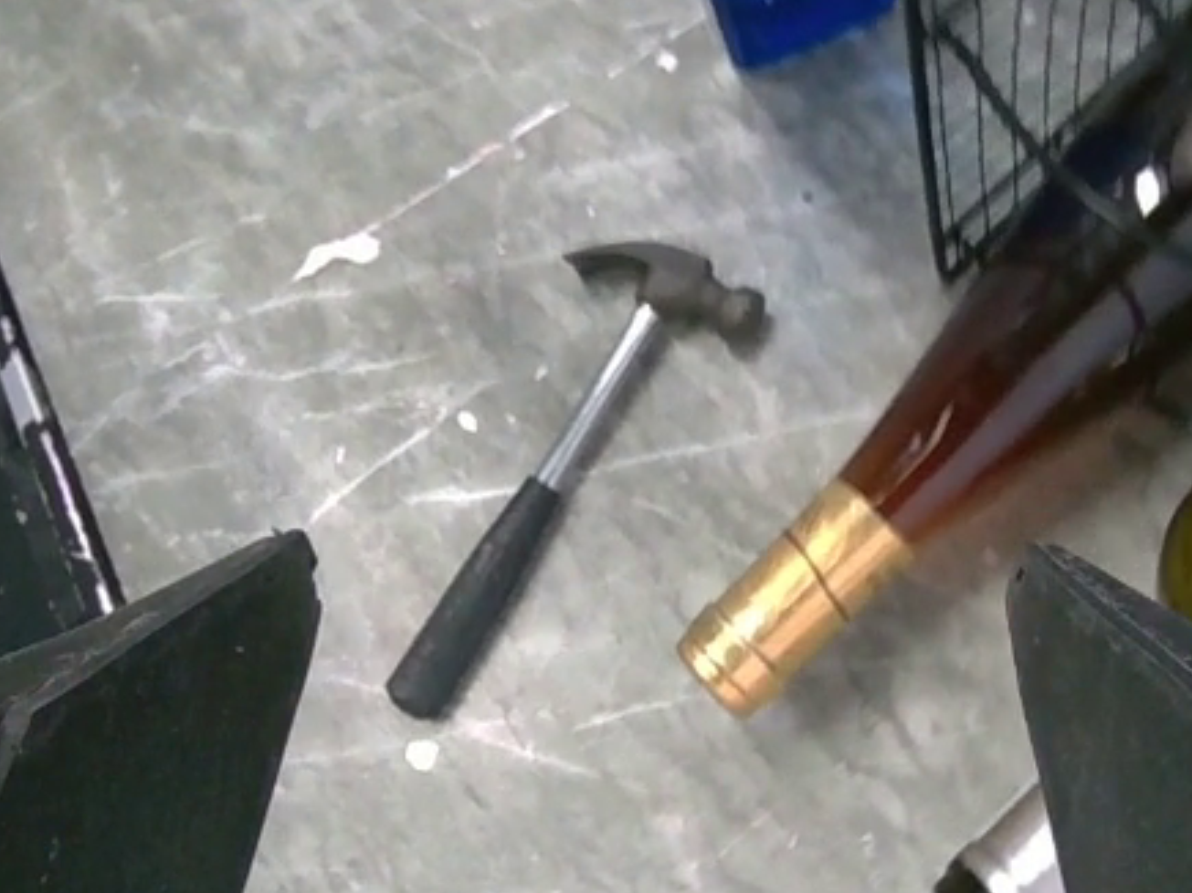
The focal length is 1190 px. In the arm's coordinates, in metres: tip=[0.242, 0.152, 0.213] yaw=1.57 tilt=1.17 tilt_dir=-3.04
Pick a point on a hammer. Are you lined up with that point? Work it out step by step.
Hammer: at (508, 546)
Where the gripper would land if lowered vertically: (847, 684)
Offset right in the picture ≈ -0.101 m
Offset up in the picture ≈ 0.042 m
Picture right, in the arm's axes = (cos(yaw), sin(yaw)) = (cos(1.57), sin(1.57)) = (0.001, 1.000)
Picture up, in the arm's axes = (-sin(yaw), cos(yaw)) = (-1.000, 0.001)
Move = offset right × picture right + offset up × picture up = -0.101 × (0.001, 1.000) + 0.042 × (-1.000, 0.001) = (-0.042, -0.101) m
Target = tip + move = (0.242, 0.152) + (-0.042, -0.101) = (0.200, 0.051) m
Distance to move = √((-0.042)² + (-0.101)²) = 0.109 m
Lined up (within 0.02 m)? 0.109 ≥ 0.02, so no
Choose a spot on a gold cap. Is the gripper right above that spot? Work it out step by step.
Gold cap: at (796, 598)
Where the gripper would land if lowered vertically: (847, 684)
Offset right in the picture ≈ -0.006 m
Offset up in the picture ≈ 0.018 m
Picture right, in the arm's axes = (cos(yaw), sin(yaw)) = (cos(1.57), sin(1.57)) = (0.001, 1.000)
Picture up, in the arm's axes = (-sin(yaw), cos(yaw)) = (-1.000, 0.001)
Move = offset right × picture right + offset up × picture up = -0.006 × (0.001, 1.000) + 0.018 × (-1.000, 0.001) = (-0.018, -0.006) m
Target = tip + move = (0.242, 0.152) + (-0.018, -0.006) = (0.224, 0.146) m
Distance to move = √((-0.018)² + (-0.006)²) = 0.019 m
Lined up (within 0.02 m)? 0.019 < 0.02, so yes
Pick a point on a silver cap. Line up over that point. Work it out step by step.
Silver cap: at (1017, 872)
Where the gripper would land if lowered vertically: (847, 684)
Offset right in the picture ≈ 0.044 m
Offset up in the picture ≈ -0.045 m
Picture right, in the arm's axes = (cos(yaw), sin(yaw)) = (cos(1.57), sin(1.57)) = (0.001, 1.000)
Picture up, in the arm's axes = (-sin(yaw), cos(yaw)) = (-1.000, 0.001)
Move = offset right × picture right + offset up × picture up = 0.044 × (0.001, 1.000) + (-0.045) × (-1.000, 0.001) = (0.045, 0.044) m
Target = tip + move = (0.242, 0.152) + (0.045, 0.044) = (0.287, 0.196) m
Distance to move = √(0.045² + 0.044²) = 0.063 m
Already lined up (within 0.02 m)? 0.063 ≥ 0.02, so no
